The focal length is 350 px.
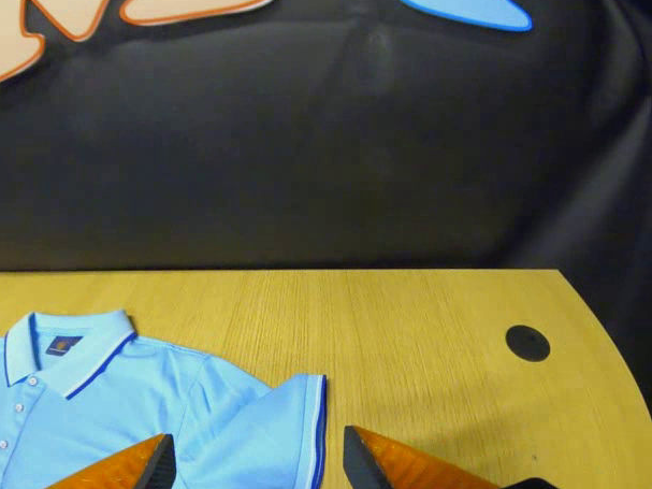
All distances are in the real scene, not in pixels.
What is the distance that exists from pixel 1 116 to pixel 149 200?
0.236 m

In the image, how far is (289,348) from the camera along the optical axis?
31.2 cm

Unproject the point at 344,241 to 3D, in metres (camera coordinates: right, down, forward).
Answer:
(0.022, -0.005, 0.411)

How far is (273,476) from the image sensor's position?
7.02 inches

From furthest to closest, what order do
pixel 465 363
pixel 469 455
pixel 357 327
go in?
pixel 357 327, pixel 465 363, pixel 469 455

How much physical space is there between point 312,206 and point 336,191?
0.110ft

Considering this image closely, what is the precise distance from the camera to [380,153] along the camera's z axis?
13.75 inches

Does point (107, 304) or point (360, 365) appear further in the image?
point (107, 304)

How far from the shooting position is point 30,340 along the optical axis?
0.861ft

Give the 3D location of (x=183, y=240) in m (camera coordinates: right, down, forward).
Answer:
(-0.168, -0.008, 0.384)

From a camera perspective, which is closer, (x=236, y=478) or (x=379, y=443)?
(x=379, y=443)

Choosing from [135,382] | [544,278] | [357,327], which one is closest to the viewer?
[135,382]

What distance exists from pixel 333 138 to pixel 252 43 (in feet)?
0.441

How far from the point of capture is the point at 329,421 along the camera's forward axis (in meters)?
0.239

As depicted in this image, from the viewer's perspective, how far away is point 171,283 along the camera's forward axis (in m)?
0.395

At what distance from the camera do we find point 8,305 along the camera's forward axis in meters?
0.313

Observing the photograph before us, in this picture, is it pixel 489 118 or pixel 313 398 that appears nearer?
pixel 313 398

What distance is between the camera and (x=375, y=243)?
418mm

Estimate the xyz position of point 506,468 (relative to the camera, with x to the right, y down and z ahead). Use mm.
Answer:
(161, 190, 194)

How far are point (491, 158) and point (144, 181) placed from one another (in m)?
0.393

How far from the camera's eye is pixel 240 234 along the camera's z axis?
390 mm

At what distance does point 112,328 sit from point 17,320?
0.540ft

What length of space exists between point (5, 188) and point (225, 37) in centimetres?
33.8
